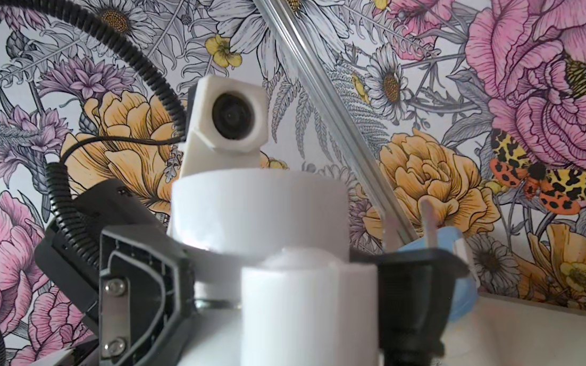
- I need the actual distance from the spot at (403,29) to the spot at (382,36), not the on-screen one. Measure in cm.
- 4.8 cm
- Kindly provide the distance between the spot at (178,3) and the spot at (120,6). Measure in cm.
- 9.5 cm
- Given the spot at (521,204) and the spot at (582,59), return the one farther from the camera.
- the spot at (521,204)
- which one closer to camera, the spot at (382,36) or the spot at (178,3)?
- the spot at (382,36)
- what depth is the spot at (120,6) at
Measure in cm.
- 68.6 cm
- The spot at (9,115) — depth, in cm?
- 62.1 cm
- Tell me if the spot at (403,29) is beyond 40 cm from the camera. Reply YES or NO.
- YES
